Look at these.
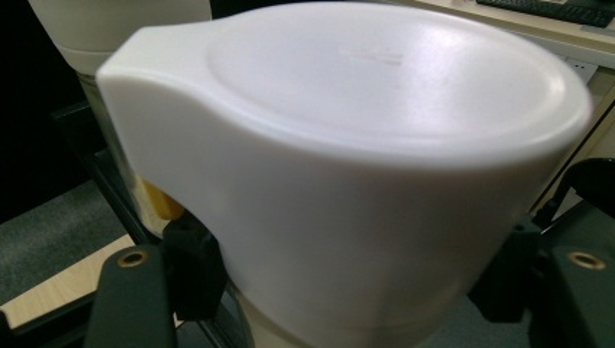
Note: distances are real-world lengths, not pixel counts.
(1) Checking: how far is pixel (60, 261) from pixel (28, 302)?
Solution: 35.7 inches
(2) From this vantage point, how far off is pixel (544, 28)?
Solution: 44.3 inches
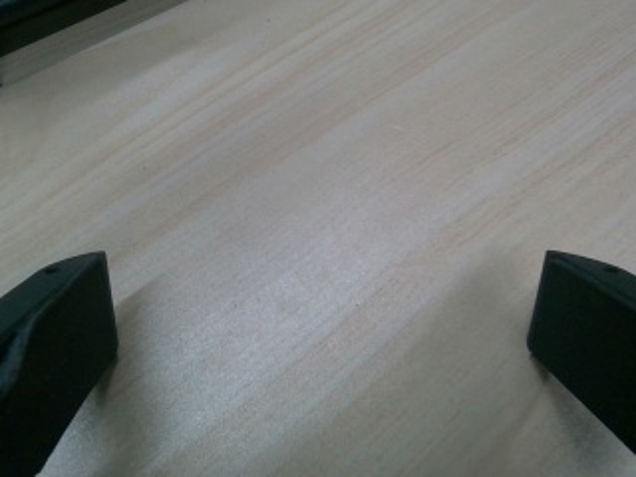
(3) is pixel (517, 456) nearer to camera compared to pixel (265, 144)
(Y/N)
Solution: Y
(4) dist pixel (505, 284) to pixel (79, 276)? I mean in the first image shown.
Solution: 22.9 inches
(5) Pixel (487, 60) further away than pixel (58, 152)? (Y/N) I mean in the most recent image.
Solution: Y
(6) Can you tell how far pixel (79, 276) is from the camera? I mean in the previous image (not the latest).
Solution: 18.9 inches
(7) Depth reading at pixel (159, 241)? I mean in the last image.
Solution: 5.3 inches
